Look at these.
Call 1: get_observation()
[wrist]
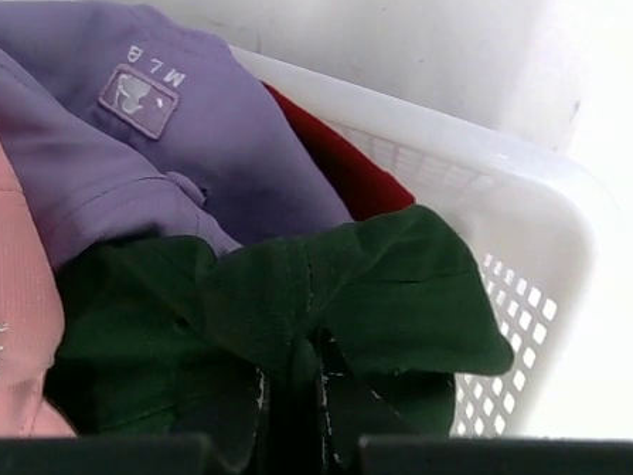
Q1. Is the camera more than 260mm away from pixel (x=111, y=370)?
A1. no

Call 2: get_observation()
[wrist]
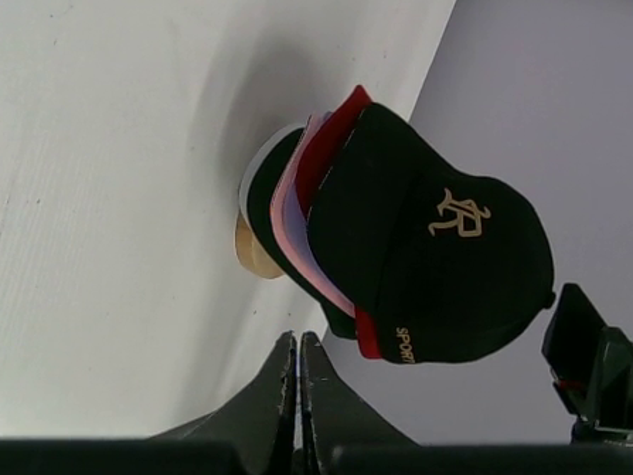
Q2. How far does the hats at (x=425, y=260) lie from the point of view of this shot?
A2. 443mm

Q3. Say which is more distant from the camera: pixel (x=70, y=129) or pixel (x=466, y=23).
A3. pixel (x=466, y=23)

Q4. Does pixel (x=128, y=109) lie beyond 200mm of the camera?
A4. yes

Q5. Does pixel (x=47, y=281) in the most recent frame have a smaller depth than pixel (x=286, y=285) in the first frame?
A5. no

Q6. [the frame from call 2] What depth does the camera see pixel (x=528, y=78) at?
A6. 861mm

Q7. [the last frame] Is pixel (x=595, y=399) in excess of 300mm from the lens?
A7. yes

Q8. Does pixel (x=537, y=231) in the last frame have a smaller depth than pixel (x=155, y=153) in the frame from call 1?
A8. no

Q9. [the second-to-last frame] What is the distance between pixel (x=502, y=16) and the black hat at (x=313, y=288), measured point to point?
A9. 231mm

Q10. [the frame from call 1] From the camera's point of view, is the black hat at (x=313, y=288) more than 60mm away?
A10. yes

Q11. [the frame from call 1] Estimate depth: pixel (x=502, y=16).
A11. 291mm

